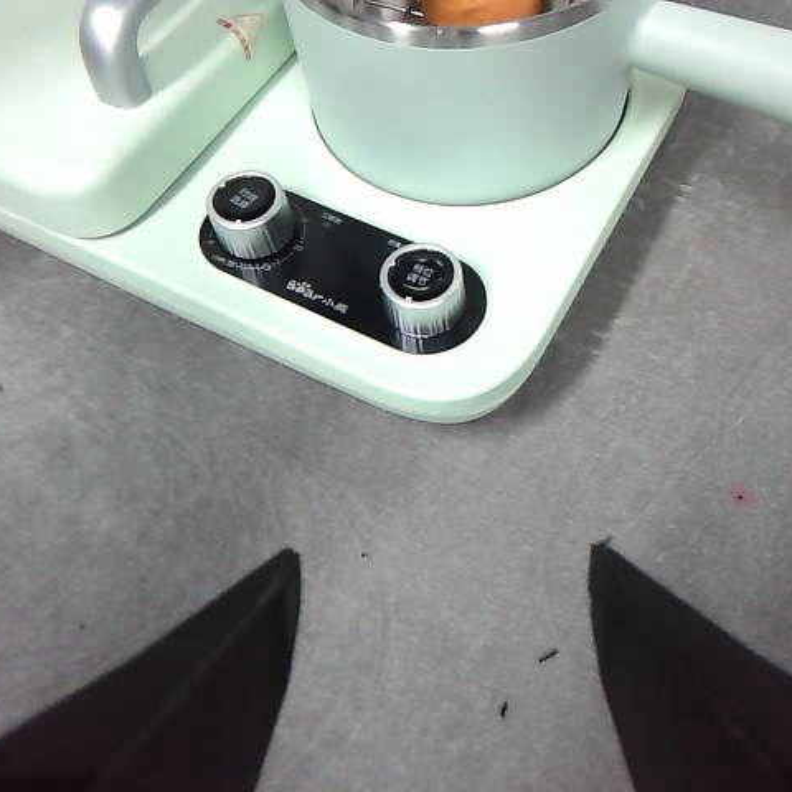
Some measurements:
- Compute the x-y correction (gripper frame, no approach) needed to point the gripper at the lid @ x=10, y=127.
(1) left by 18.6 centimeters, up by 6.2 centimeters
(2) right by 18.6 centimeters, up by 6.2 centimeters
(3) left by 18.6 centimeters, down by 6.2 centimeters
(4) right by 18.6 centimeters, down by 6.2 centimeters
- (1)
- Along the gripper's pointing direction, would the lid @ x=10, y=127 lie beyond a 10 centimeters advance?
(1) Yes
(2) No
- (1)
